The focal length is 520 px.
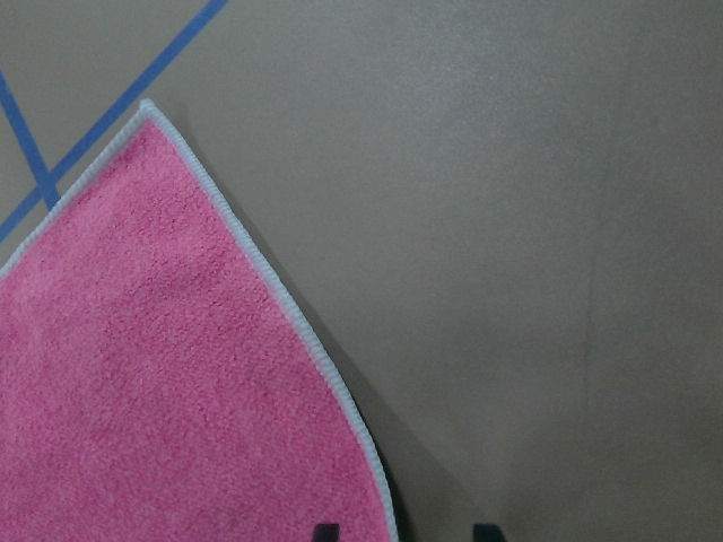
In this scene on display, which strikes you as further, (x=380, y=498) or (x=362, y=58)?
(x=362, y=58)

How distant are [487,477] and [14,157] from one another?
310 mm

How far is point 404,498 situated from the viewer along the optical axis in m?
0.176

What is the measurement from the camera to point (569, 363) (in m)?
0.165

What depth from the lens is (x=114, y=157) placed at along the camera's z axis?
0.262 m

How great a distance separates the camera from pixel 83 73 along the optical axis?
295mm

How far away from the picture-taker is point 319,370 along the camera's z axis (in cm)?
19.3

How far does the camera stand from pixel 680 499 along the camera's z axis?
147mm

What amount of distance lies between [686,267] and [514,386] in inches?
2.50

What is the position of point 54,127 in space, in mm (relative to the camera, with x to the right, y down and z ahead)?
(-174, -81, 295)

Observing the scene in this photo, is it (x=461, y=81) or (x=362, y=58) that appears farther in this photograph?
(x=362, y=58)

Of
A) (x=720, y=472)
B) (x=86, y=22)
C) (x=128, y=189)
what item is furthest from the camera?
(x=86, y=22)

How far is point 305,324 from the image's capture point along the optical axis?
0.200m

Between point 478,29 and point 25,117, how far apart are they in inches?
10.52

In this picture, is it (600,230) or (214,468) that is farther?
(214,468)

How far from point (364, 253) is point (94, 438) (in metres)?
0.146

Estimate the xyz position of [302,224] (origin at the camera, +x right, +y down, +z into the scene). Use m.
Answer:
(-0.025, -0.019, 0.215)

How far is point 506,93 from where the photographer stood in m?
0.192

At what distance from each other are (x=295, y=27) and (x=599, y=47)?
132 millimetres

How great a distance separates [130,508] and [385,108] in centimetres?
19.4

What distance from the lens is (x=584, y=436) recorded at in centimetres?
15.9

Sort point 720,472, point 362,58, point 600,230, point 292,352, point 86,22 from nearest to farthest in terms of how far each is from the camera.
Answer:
point 720,472
point 600,230
point 292,352
point 362,58
point 86,22

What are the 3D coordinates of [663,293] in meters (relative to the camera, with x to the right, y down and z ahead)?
(0.092, 0.007, 0.159)
